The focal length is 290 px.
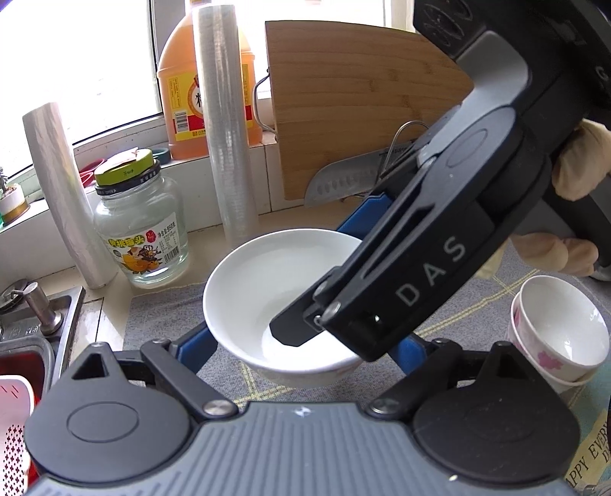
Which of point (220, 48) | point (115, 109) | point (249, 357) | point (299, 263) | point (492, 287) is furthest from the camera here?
point (115, 109)

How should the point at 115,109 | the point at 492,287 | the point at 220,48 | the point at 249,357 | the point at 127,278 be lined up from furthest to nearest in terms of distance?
the point at 115,109 → the point at 127,278 → the point at 492,287 → the point at 220,48 → the point at 249,357

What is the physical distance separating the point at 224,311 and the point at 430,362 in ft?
0.371

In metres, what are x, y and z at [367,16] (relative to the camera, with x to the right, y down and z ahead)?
(0.142, -0.533, 0.452)

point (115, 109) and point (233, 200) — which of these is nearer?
point (233, 200)

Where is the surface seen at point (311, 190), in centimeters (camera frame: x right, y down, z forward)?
(1.0, -8.1, 34.6)

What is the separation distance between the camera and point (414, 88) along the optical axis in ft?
1.124

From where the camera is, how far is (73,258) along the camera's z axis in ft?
0.918

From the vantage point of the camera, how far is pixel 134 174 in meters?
0.247

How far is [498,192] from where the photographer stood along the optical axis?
52mm

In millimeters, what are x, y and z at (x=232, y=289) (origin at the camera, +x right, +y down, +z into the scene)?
(-43, 21, 171)

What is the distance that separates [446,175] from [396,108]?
1.136 feet

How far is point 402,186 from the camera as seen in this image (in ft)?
0.513

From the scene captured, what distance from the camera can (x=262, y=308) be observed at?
18.3 centimetres

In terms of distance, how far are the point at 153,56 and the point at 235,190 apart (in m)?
0.317

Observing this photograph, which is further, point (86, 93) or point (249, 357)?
point (86, 93)

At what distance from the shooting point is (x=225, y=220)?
13.45 inches

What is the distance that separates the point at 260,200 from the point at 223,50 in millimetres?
234

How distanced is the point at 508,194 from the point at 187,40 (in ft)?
1.289

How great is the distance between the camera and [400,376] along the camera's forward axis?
0.209m

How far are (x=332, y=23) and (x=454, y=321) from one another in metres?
0.404

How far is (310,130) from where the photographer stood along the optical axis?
0.329 meters
